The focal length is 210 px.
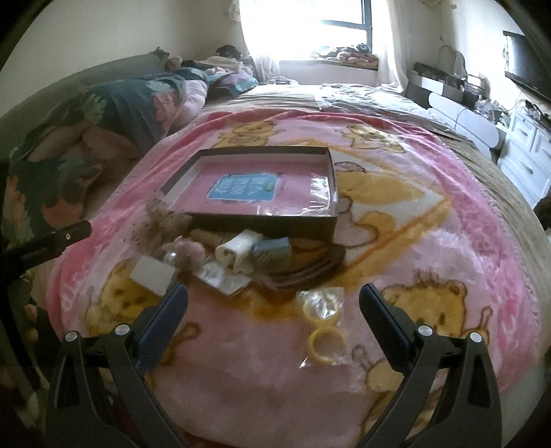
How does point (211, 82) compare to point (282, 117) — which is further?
point (211, 82)

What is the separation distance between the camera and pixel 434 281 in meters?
0.211

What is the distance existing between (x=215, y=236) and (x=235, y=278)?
77mm

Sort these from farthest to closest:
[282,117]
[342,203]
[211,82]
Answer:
[211,82]
[282,117]
[342,203]

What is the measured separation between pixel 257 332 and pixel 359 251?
0.165 metres

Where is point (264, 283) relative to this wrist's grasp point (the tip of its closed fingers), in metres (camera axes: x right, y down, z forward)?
(-0.010, 0.024, 0.090)

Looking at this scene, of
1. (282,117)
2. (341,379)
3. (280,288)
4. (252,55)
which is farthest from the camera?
(252,55)

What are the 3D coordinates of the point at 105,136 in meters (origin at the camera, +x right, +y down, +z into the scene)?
(-0.512, -0.273, 0.447)

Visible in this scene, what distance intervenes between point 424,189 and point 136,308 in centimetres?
53.7

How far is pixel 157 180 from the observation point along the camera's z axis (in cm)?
46.0

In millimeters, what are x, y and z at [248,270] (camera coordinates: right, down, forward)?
(-29, 50, 240)

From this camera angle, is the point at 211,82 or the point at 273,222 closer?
the point at 273,222

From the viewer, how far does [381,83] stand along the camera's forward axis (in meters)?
1.966

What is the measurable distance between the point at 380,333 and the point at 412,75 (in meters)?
3.049

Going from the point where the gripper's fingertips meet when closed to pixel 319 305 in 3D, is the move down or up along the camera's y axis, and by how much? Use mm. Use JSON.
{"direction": "down", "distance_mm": 42}

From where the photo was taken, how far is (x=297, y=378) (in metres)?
0.158

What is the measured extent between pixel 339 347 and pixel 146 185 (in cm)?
51.7

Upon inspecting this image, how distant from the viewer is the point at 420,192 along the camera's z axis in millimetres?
345

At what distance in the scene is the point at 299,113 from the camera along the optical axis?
695 mm

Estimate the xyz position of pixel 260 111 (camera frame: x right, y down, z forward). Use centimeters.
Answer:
(-4.9, -42.8, 70.4)

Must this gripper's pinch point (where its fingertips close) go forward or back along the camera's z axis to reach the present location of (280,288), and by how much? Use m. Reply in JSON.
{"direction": "forward", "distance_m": 0.089}

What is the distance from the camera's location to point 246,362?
0.171 metres

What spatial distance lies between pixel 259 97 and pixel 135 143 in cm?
85.2

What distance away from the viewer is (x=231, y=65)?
5.840 ft

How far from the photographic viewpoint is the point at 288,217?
266 mm

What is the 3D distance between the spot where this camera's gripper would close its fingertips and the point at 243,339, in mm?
101

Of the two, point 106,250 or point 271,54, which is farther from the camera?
point 271,54
